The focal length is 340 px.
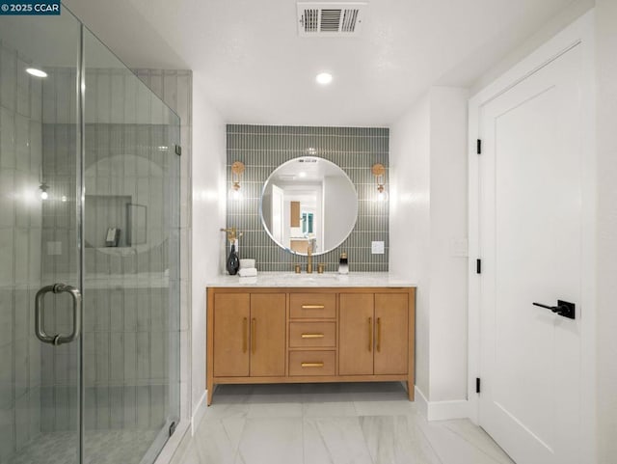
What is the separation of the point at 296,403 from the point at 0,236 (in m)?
2.13

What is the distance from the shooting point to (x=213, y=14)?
153 cm

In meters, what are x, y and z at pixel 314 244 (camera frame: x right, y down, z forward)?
(0.06, 0.12, 3.19)

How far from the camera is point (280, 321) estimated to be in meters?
2.49

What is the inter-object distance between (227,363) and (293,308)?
0.62 metres

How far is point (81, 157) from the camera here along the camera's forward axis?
1221mm

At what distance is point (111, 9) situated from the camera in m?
1.49

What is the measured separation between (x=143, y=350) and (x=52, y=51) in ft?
4.47

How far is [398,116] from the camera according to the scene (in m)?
2.88

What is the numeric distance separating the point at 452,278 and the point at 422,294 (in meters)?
0.24

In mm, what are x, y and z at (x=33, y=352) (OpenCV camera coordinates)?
(-863, 378, 1062)

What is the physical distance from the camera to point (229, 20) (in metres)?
1.57

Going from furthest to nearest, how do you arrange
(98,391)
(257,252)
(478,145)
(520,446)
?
(257,252)
(478,145)
(520,446)
(98,391)

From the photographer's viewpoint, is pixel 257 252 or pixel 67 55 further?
pixel 257 252

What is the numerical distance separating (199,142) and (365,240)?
1736 millimetres

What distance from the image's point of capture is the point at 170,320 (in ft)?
6.61

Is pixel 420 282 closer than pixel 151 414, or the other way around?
pixel 151 414

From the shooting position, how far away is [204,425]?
86.4 inches

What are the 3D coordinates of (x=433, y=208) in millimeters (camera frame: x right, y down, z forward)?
(834, -155, 2266)

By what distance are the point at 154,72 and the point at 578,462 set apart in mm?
2931

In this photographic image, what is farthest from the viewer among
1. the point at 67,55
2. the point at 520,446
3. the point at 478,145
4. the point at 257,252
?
the point at 257,252

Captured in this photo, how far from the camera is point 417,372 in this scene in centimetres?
249
